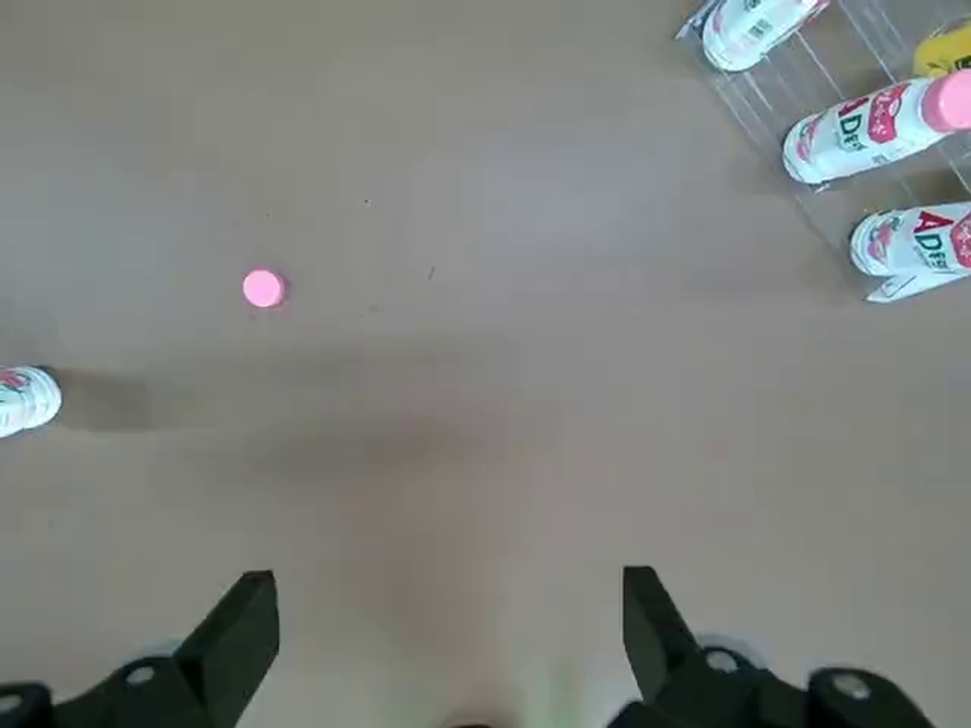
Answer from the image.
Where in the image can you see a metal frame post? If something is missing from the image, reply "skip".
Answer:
skip
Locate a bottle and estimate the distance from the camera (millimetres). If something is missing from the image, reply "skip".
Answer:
23,399, 582 mm
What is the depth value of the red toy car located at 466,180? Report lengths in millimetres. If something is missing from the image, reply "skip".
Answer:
skip
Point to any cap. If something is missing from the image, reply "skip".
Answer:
261,288
